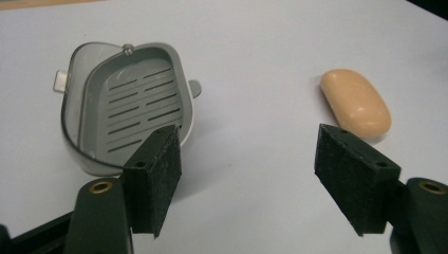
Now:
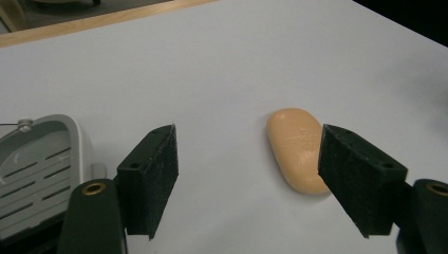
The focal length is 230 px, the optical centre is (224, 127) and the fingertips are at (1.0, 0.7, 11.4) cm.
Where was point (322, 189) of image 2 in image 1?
[376, 133]
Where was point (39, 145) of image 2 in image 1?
[138, 67]
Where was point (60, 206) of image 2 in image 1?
[164, 109]
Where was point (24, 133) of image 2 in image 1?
[126, 56]
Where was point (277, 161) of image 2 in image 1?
[331, 108]
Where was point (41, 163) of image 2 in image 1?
[140, 80]
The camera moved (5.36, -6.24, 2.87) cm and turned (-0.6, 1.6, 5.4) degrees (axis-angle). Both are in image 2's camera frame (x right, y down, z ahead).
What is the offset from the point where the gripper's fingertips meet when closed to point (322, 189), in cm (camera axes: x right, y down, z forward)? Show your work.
Same point in image 1: (376, 133)
Lens distortion: small
With the camera's turn undone = (376, 133) rotated by (0.6, -1.6, -5.4) degrees = (367, 117)
Disparity in y = 117 − 189 = -72 px
Pixels from centre = 117 − 127 = -10 px
Depth = (focal length × move down − pixels from centre × move ahead) / disparity = (230 × (-6.24) − (-10) × 2.87) / (-72) = (-1435.2 − (-28.7)) / (-72) = -1406.5 / (-72) = 19.5 cm
Right of the camera ≈ 8.5 cm
Down from the camera ≈ 5.4 cm
Offset = (right, down, depth) − fingertips = (8.5, 5.4, 19.5) − (1.0, 0.7, 11.4) = (7.5, 4.7, 8.1) cm
Is that point where the fingertips would close? no
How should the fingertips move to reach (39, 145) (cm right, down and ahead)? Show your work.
Same point in image 1: (138, 67)
Lens distortion: small
With the camera's turn undone = (138, 67) rotated by (0.6, -1.6, -5.4) degrees = (125, 73)
Disparity in x = 125 − 39 = 86 px
Pixels from centre = 125 − 224 = -99 px
Depth = (focal length × move right − pixels from centre × move ahead) / disparity = (230 × 5.36 − (-99) × 2.87) / 86 = (1232.8 − (-284.13)) / 86 = 1516.93 / 86 = 17.6 cm
Right of the camera = (x − centre x) × depth / focal length = (39 − 224) × 17.6 / 230 = -14.2 cm
Down from the camera = (y − centre y) × depth / focal length = (145 − 127) × 17.6 / 230 = 1.4 cm
Offset = (right, down, depth) − fingertips = (-14.2, 1.4, 17.6) − (1.0, 0.7, 11.4) = (-15.2, 0.7, 6.2) cm
Is that point where the fingertips would close? no
